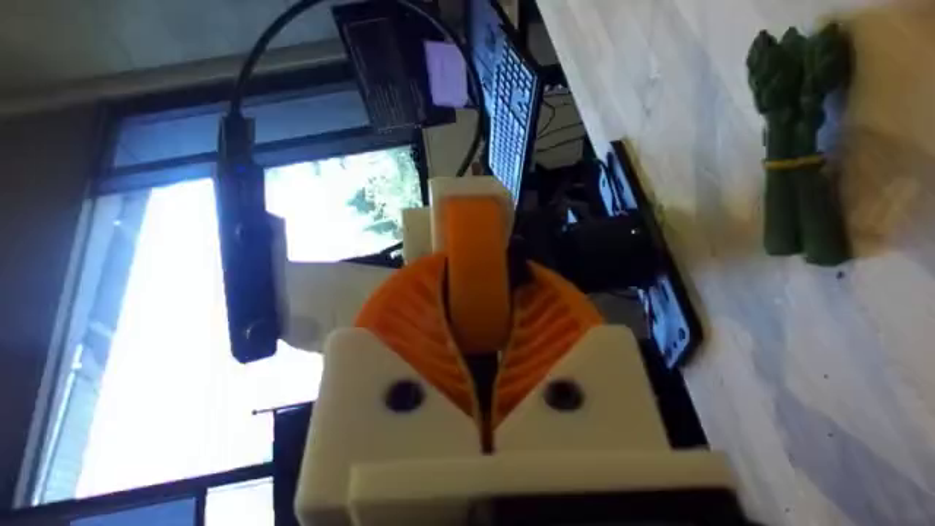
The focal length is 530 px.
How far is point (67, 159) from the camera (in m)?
2.710
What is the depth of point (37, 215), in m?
2.574
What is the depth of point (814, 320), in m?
0.260
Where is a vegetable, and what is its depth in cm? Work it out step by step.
Pixel: (796, 146)
Edges: (796, 30), (817, 264)
Apparent span = sqrt((817 - 796)**2 + (264 - 30)**2) = 235 px
Real span ~ 10.0 cm
Distance = focal length * real span / apparent span = 530 * 10.0 / 235 = 22.6 cm
